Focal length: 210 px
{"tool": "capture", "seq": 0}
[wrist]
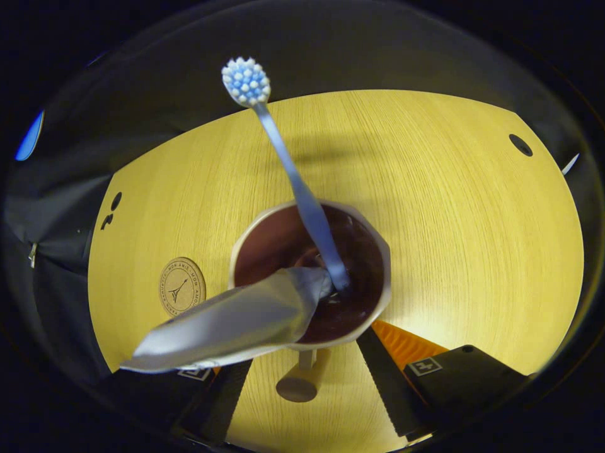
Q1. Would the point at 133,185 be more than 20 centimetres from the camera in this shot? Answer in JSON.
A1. {"estimate": true}

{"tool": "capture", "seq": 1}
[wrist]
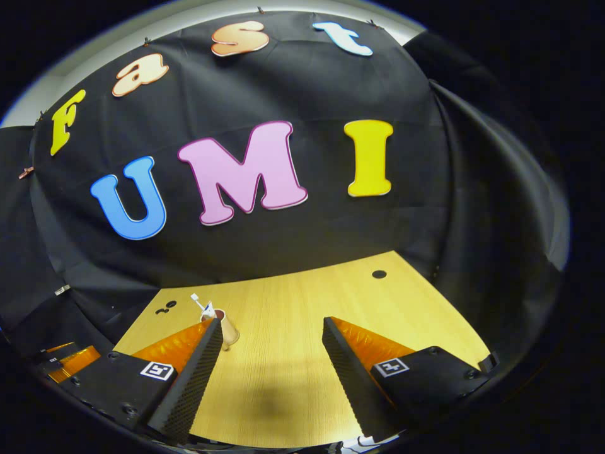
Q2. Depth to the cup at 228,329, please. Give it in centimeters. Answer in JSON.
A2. {"estimate_cm": 45.9}

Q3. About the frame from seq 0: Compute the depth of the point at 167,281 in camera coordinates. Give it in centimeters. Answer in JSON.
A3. {"estimate_cm": 21.7}

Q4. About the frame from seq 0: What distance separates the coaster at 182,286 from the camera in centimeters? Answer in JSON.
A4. {"estimate_cm": 20.9}

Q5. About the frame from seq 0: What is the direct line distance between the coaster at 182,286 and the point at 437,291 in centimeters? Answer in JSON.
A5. {"estimate_cm": 28.0}

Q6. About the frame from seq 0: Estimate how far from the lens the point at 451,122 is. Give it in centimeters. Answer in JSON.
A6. {"estimate_cm": 20.2}

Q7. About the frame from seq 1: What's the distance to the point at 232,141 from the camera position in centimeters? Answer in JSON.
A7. {"estimate_cm": 51.3}

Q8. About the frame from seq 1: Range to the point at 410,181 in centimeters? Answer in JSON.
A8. {"estimate_cm": 67.9}

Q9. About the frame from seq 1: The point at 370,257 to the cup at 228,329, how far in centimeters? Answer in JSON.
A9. {"estimate_cm": 63.7}

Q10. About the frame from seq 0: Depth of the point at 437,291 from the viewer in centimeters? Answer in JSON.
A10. {"estimate_cm": 14.7}

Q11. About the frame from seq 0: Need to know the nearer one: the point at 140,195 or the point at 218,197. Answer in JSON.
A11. {"estimate": "point at 218,197"}

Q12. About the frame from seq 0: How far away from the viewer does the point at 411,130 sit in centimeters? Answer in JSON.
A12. {"estimate_cm": 21.1}

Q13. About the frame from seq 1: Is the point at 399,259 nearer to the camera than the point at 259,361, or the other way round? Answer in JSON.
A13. {"estimate": "point at 259,361"}

